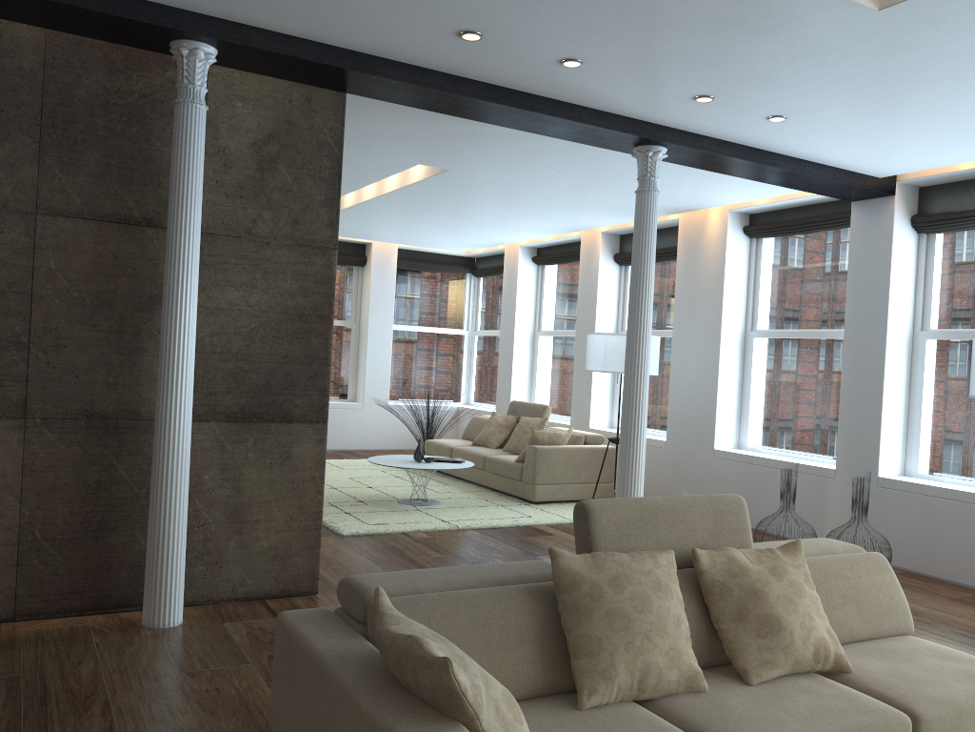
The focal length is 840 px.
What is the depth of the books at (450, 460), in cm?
822.3
